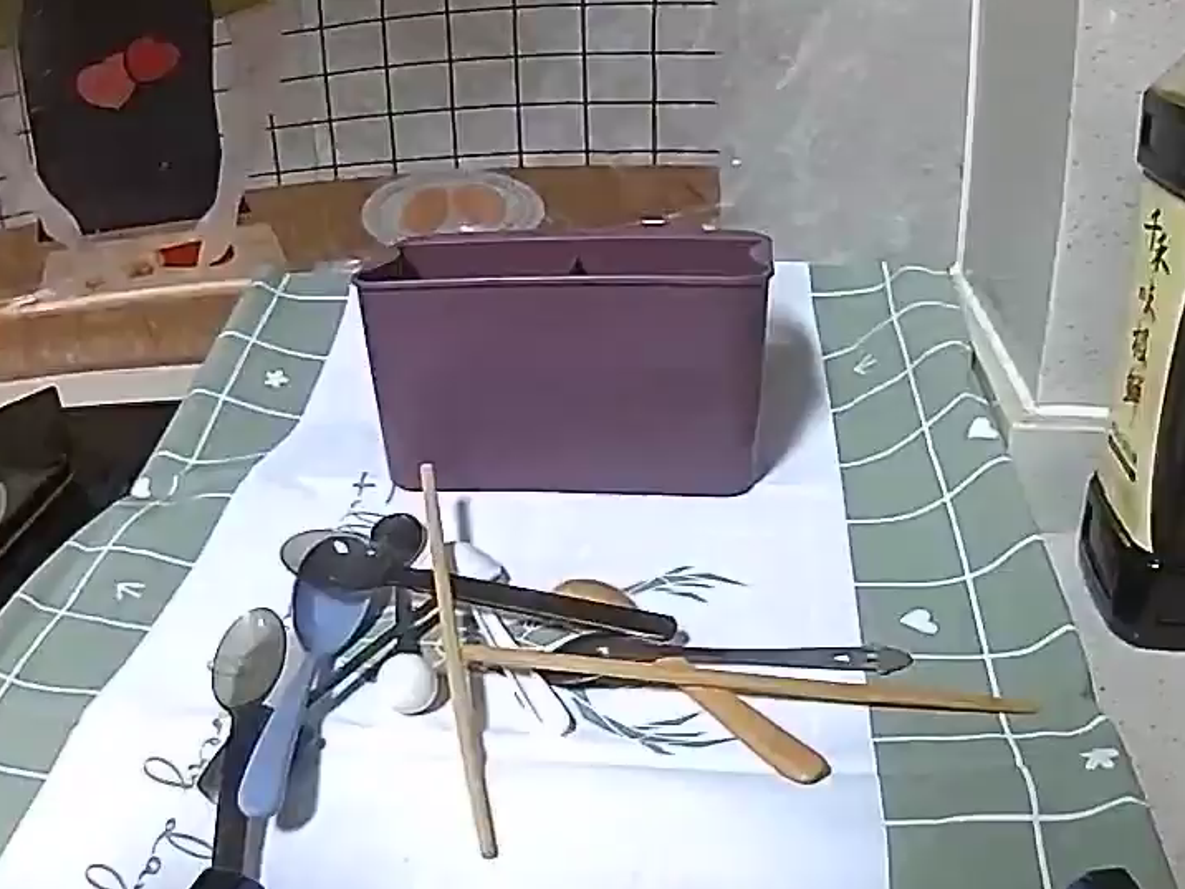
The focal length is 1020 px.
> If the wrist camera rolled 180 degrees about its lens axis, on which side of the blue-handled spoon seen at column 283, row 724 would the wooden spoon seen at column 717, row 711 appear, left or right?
Left.
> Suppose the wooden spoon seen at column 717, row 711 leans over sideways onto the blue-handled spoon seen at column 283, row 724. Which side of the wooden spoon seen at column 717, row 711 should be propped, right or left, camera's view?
Left.
